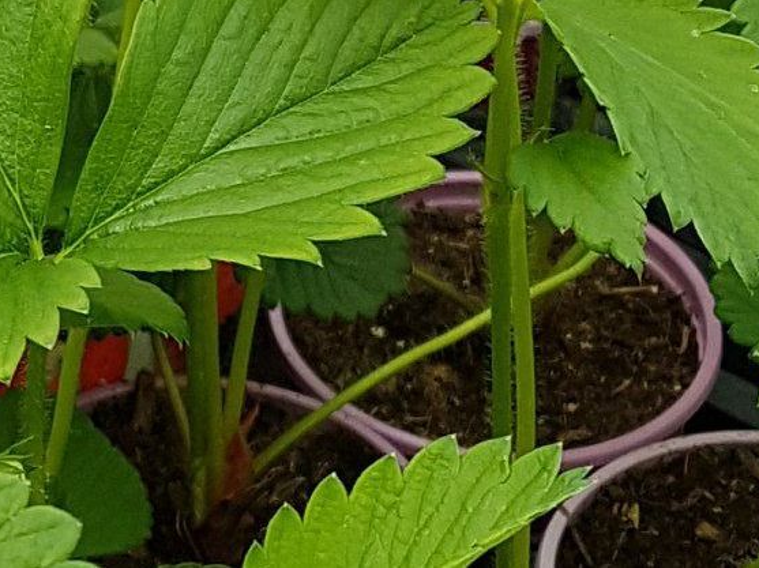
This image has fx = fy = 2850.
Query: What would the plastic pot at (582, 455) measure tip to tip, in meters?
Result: 0.109 m.
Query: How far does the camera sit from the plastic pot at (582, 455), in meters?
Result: 0.663 m.
